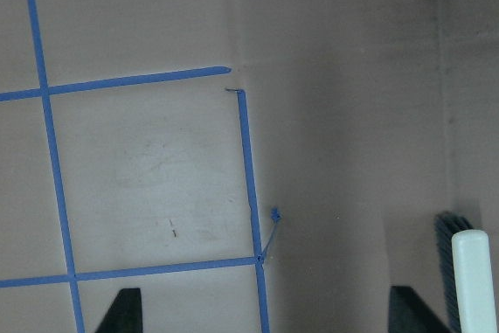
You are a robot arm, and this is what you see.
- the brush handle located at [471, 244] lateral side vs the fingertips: right
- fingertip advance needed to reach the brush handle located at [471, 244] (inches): 11
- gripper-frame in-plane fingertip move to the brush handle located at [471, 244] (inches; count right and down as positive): (9, 3)
